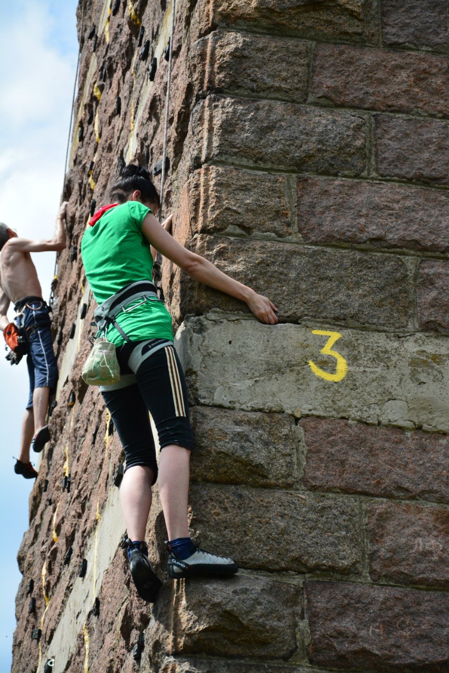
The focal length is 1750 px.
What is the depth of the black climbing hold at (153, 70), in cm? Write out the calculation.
Edges: (155, 57), (150, 81)
True size ≈ 11.8 cm
Apparent size = √((155 - 150)² + (81 - 57)²) = 25 px
Depth = focal length × true size / apparent size = 1750 × 11.8 / 25 = 826.0 cm
